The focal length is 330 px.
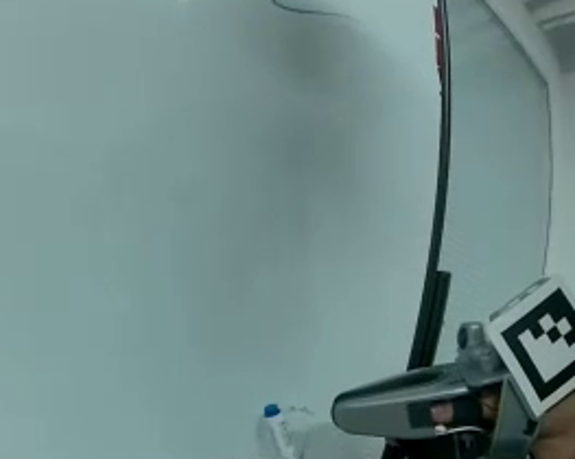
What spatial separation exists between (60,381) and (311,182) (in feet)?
0.899

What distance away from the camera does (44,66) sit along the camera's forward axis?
0.650 ft

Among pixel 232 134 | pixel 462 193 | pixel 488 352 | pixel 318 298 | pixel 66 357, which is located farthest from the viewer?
pixel 462 193

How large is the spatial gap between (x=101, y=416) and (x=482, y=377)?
278mm

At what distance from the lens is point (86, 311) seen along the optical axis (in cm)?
19.9

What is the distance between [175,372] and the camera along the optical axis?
232mm

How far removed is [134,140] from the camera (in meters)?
0.232

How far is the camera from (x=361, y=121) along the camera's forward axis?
36.6cm

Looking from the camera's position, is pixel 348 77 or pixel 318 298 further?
pixel 348 77

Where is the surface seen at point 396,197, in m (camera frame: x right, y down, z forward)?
(0.125, -0.038, 0.389)

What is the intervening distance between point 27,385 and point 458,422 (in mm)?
309

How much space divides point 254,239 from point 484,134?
1160 millimetres

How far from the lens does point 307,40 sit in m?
0.334

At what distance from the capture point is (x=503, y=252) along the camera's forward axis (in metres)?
1.175

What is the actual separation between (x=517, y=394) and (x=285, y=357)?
0.619ft

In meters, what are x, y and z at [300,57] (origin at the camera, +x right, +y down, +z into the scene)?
(0.017, -0.170, 0.327)

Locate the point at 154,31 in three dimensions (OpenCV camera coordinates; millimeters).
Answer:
(-99, -167, 247)

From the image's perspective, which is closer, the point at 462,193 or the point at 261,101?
the point at 261,101

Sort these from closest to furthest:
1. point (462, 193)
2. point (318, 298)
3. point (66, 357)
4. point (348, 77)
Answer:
point (66, 357) → point (318, 298) → point (348, 77) → point (462, 193)

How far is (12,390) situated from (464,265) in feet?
3.713

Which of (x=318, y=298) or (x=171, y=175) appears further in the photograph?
(x=318, y=298)

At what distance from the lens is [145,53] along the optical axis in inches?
9.53

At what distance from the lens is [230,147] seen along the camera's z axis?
27.6 centimetres
